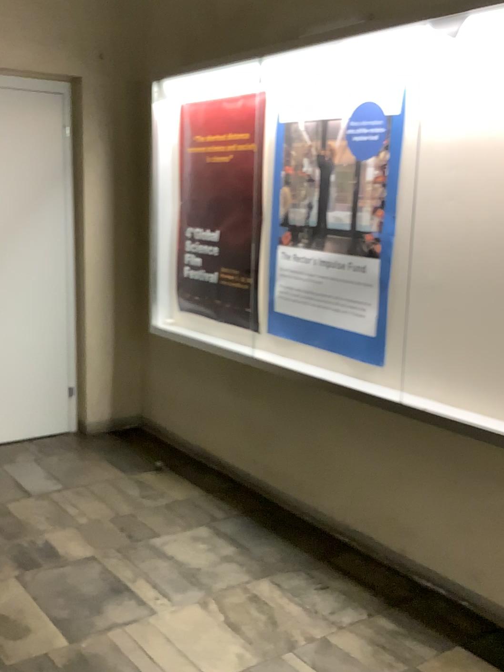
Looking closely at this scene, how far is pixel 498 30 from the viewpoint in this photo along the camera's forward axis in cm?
254

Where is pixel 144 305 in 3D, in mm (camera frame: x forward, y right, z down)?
(4927, -690, -195)

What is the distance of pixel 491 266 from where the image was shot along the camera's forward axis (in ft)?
8.86

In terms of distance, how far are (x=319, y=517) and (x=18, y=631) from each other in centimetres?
145

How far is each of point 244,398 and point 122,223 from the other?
58.8 inches

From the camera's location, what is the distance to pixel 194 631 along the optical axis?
2.76 m

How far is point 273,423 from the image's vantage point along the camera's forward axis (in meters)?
3.89

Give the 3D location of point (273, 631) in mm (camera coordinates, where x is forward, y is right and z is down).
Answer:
(2775, 76, 1063)

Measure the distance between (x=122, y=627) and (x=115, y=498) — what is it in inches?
47.7

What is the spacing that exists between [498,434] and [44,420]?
3103mm

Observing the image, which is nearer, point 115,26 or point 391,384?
point 391,384

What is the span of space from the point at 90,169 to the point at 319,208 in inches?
75.5

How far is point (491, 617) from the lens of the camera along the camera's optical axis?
9.29 ft

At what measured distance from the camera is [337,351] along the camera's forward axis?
3409mm

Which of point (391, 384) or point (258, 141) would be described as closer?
point (391, 384)

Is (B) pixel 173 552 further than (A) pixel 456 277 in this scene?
Yes

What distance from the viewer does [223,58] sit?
13.2 feet

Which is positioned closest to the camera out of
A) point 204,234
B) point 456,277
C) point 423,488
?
point 456,277

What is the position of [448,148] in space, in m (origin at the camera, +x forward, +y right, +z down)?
(2.81, 0.72, -0.69)

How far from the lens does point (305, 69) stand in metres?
3.34

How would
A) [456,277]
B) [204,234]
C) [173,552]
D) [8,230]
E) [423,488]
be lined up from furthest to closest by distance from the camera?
[8,230]
[204,234]
[173,552]
[423,488]
[456,277]

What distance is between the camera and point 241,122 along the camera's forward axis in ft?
12.6

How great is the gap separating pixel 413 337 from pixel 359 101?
991 mm
